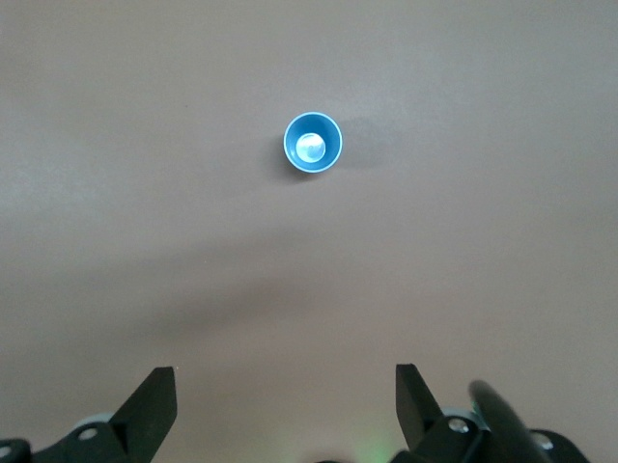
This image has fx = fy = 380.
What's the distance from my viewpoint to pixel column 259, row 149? I'd estimate 23.5 in.
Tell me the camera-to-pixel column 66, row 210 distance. 24.0 in, roughly.
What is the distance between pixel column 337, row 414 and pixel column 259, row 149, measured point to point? They're about 19.4 in apart.
